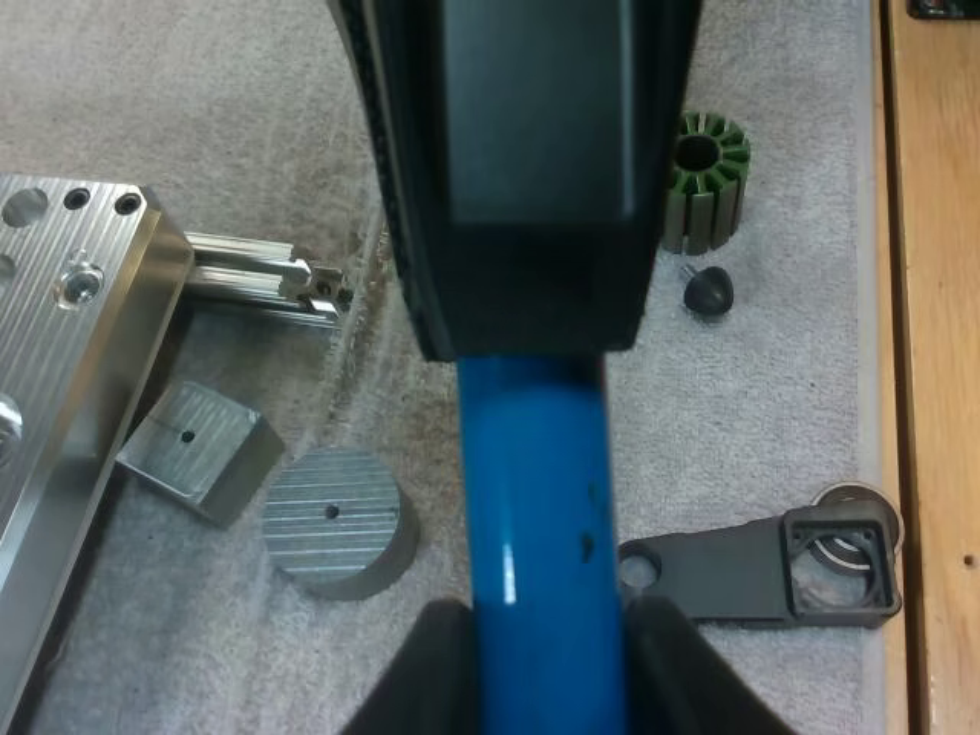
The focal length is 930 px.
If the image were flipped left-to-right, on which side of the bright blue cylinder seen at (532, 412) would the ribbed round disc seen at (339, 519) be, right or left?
right
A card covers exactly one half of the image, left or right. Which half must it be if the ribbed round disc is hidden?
left
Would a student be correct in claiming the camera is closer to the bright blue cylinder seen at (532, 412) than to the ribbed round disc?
yes
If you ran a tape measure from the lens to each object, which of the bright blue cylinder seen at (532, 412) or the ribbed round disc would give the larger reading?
the ribbed round disc
